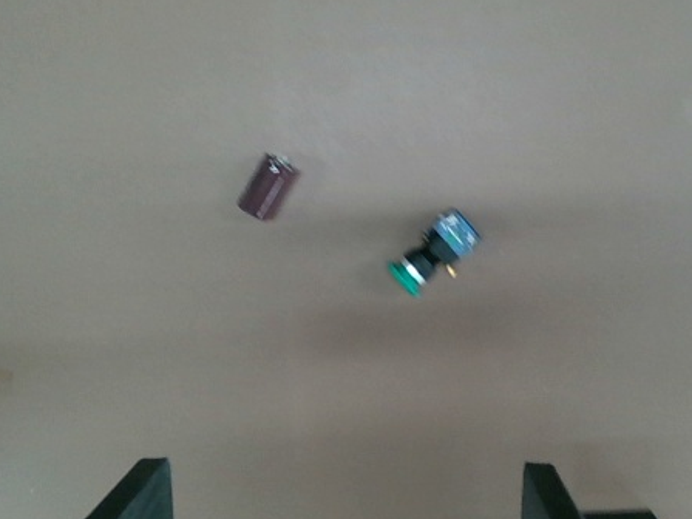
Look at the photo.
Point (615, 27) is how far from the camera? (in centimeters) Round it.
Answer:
48cm
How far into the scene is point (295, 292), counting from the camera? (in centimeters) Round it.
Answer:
54cm
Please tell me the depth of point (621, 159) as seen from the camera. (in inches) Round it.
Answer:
20in
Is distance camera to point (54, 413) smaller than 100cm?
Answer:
yes
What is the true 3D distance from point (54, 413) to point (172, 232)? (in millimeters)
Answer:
212mm
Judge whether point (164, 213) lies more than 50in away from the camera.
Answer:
no
